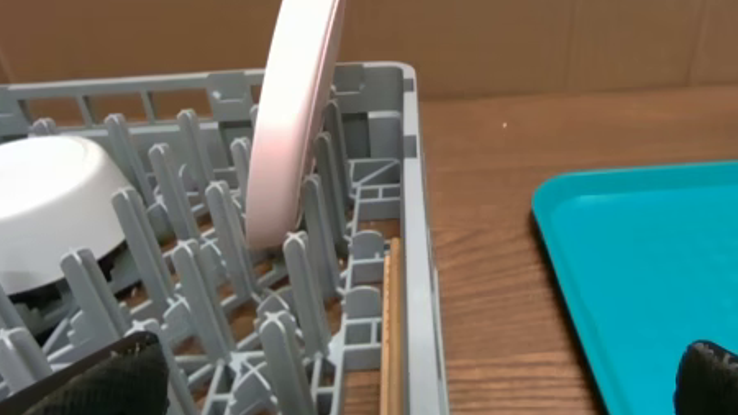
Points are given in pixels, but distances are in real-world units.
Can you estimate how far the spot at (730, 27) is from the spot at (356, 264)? 504 millimetres.
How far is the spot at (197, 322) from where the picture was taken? 278 millimetres.
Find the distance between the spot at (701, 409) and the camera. 85 millimetres.
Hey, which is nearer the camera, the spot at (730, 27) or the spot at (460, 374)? The spot at (460, 374).
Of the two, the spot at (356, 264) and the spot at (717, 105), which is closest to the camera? The spot at (356, 264).
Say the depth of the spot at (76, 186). 319 millimetres.
